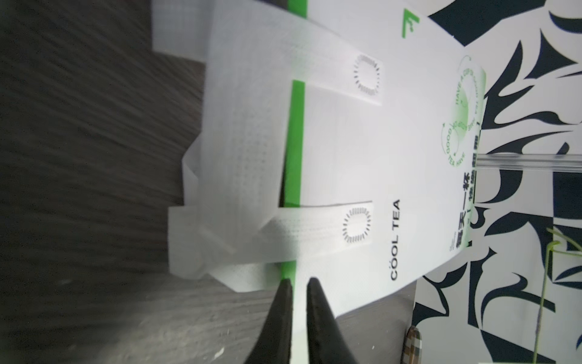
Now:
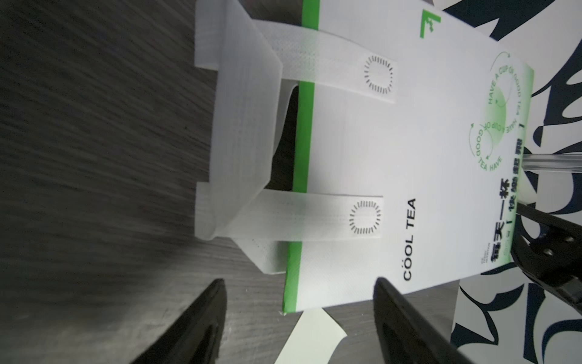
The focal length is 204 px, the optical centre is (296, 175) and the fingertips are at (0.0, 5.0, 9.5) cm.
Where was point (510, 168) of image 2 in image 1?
[470, 162]
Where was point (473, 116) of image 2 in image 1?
[444, 116]
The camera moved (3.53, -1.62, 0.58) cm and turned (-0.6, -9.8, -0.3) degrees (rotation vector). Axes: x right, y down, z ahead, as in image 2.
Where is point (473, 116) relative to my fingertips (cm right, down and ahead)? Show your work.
Match in image 1: (444, 116)
Lens distortion: small
Corrected for the turn = (444, 116) rotated by (0.6, 9.8, 0.3) degrees = (507, 105)
Parallax in x = 507 - 473 = 34 px
Pixels from centre = 507 - 296 = 211 px
Depth = (focal length * move right - pixels from centre * move ahead) / parallax = (204 * 3.53 - 211 * 0.58) / 34 = (720.12 - 122.38) / 34 = 597.74 / 34 = 17.6 cm
Right of the camera: about 15.2 cm
Down from the camera: about -4.7 cm
From the fingertips = (right, down, depth) - fingertips = (15.2, -4.7, 17.6) - (0.0, 5.0, 9.5) = (15.2, -9.7, 8.1) cm
Between the fingers? no
